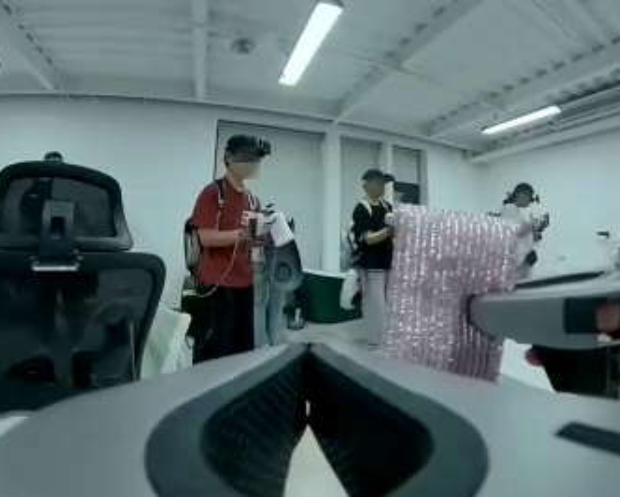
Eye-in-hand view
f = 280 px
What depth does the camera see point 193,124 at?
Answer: Its depth is about 120.5 inches.
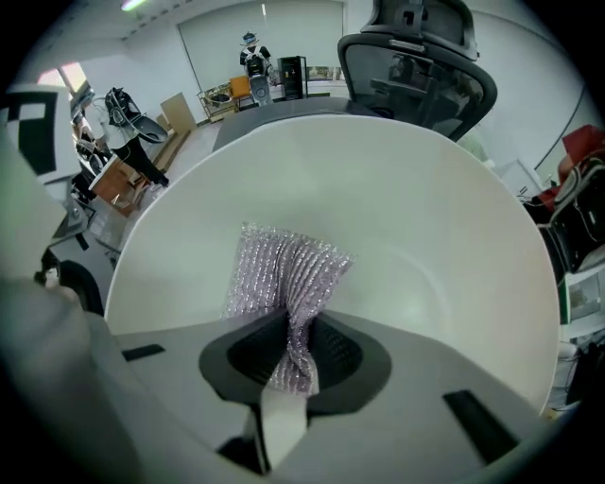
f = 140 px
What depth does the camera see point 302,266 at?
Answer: Its depth is about 3.8 inches.
